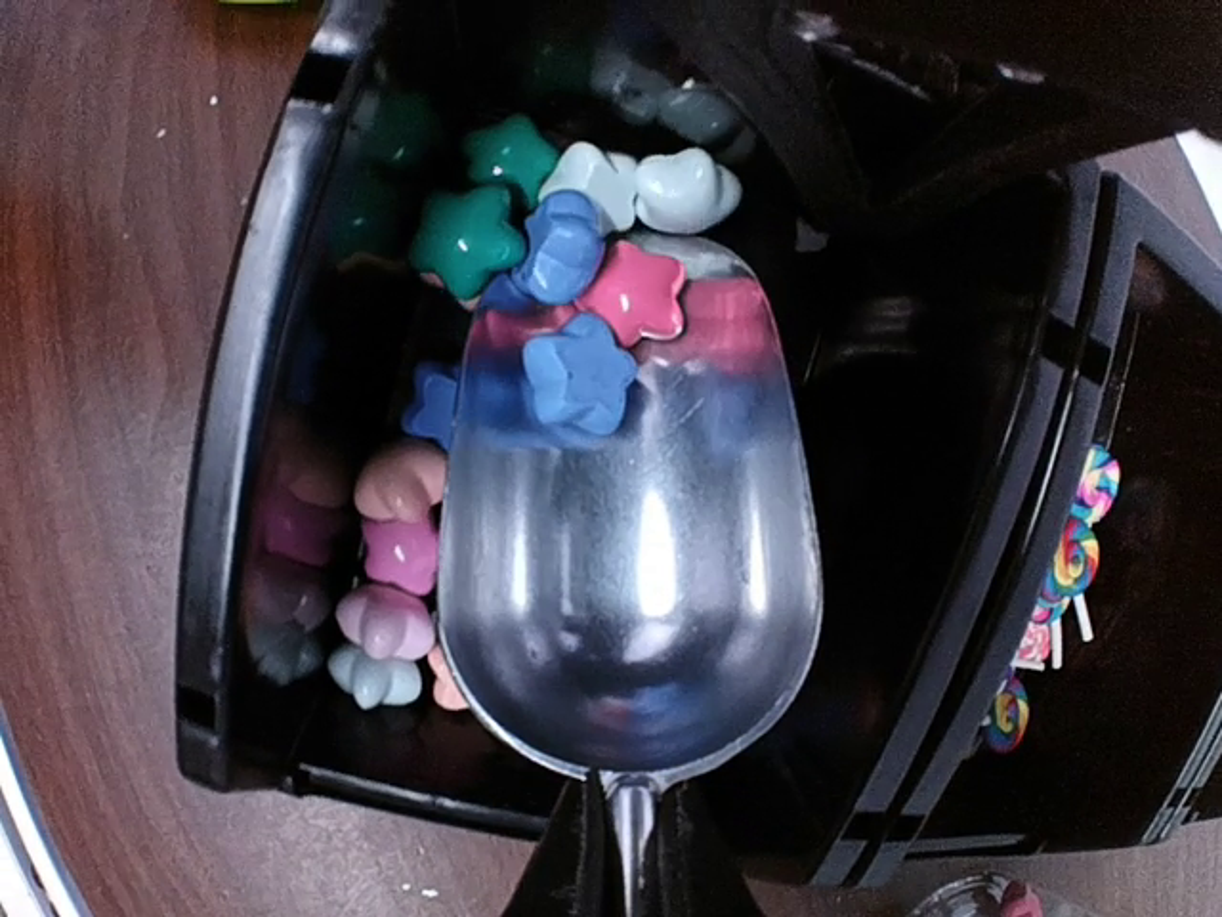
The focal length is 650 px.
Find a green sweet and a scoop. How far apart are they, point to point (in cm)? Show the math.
Green sweet: at (464, 243), depth ≈ 11.4 cm
Scoop: at (631, 587), depth ≈ 10.0 cm
Difference in the image plane ≈ 6.7 cm
Depth difference = 11.4 − 10.0 = 1.4 cm
Straight-line distance = √(difference in the image plane² + depth difference²) = √(6.7² + 1.4²) = 6.8 cm
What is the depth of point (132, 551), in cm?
15.2
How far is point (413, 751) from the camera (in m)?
0.135
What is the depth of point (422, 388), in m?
0.136
